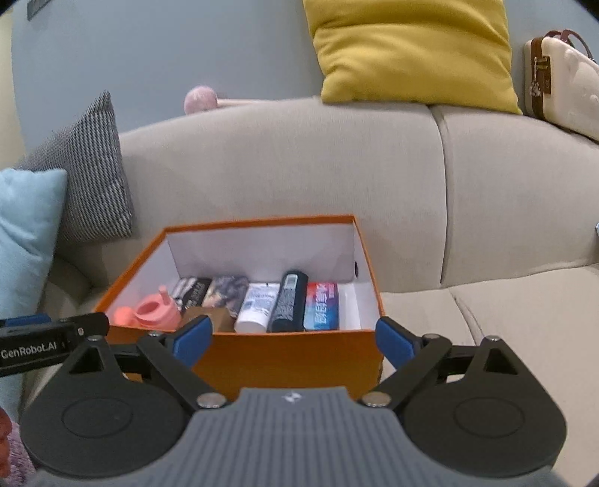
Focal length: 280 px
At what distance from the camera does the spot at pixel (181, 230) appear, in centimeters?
36.0 cm
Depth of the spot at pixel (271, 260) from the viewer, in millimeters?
356 mm
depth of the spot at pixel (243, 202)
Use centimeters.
35.8 cm
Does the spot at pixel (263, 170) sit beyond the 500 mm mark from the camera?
no
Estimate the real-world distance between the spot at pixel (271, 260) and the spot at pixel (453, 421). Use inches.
12.6 in
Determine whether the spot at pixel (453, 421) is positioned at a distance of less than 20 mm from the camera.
no
